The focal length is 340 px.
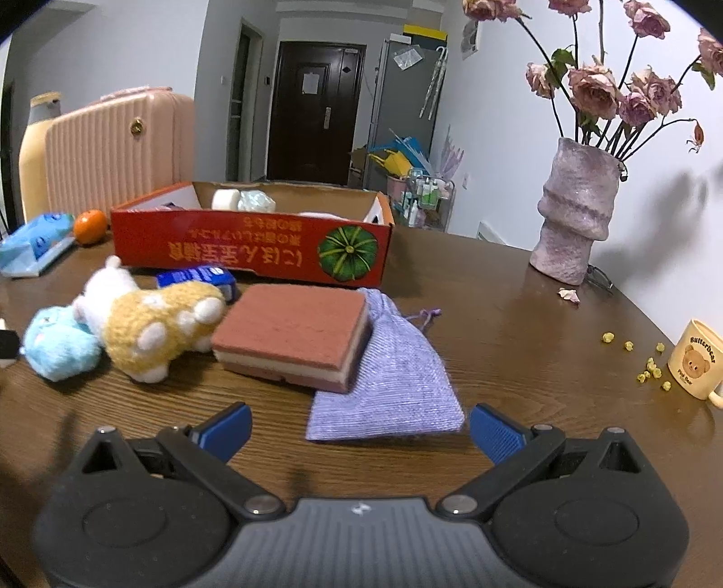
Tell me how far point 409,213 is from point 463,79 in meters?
1.052

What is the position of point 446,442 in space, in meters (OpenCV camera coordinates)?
(0.056, 0.077, 0.209)

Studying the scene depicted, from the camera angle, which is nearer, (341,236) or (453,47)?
(341,236)

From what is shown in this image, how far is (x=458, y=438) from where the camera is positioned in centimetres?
21.3

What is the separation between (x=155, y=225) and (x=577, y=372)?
470 mm

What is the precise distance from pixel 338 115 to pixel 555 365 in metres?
4.667

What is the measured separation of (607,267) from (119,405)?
85.4cm

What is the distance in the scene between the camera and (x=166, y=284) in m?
0.276

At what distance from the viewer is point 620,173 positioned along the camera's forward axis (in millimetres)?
375

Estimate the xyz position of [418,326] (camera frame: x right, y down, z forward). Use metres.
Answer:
(0.054, 0.000, 0.322)

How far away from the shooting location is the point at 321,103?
381.6cm

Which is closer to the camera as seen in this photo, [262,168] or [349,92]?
[349,92]

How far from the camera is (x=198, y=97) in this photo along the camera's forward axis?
201.5 centimetres

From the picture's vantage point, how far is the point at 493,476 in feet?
0.213

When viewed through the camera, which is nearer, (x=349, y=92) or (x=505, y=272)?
(x=505, y=272)

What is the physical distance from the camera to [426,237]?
0.559 meters

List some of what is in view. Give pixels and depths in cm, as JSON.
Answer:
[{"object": "layered sponge block", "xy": [296, 335], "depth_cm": 21.1}, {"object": "purple drawstring pouch", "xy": [393, 385], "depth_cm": 20.0}]

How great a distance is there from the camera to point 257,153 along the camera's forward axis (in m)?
3.845
